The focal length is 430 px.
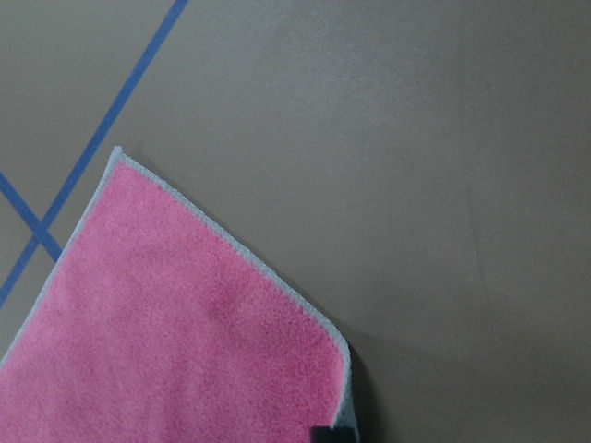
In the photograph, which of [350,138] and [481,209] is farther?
[350,138]

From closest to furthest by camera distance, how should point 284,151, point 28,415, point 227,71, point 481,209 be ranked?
point 481,209
point 284,151
point 227,71
point 28,415

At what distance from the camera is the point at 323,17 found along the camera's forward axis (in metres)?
0.23

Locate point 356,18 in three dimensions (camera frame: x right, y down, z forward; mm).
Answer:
(32, -104, 219)

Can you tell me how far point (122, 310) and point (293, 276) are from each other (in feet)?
0.36

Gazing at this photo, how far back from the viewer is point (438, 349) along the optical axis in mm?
180

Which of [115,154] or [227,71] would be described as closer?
[227,71]

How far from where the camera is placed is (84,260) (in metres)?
0.27

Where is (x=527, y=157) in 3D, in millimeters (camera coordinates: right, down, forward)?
(96, -26, 177)

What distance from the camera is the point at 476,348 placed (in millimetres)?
174

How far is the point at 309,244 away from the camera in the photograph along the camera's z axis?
211mm

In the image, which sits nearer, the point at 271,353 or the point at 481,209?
the point at 481,209

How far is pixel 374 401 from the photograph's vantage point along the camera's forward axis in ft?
0.62

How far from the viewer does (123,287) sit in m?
0.25

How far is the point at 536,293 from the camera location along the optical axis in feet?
0.55

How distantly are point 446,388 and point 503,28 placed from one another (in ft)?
0.52

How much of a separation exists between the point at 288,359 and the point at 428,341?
66 mm

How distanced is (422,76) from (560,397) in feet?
0.48

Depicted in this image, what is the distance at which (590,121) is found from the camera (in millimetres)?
169

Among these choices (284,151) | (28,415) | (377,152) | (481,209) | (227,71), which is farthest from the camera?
(28,415)

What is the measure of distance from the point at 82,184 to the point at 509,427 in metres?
0.28

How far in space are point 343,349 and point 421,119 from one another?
0.11 meters

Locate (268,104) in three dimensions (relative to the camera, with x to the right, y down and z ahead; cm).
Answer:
(-1.5, -6.3, 23.4)
